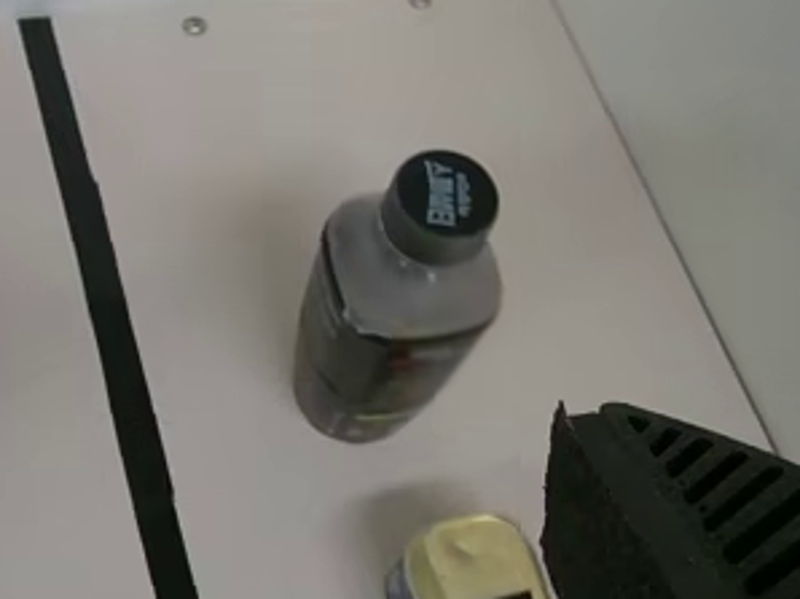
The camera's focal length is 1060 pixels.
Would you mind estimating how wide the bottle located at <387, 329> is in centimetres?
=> ~7.3 centimeters
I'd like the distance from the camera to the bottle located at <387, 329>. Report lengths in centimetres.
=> ~40.1 centimeters
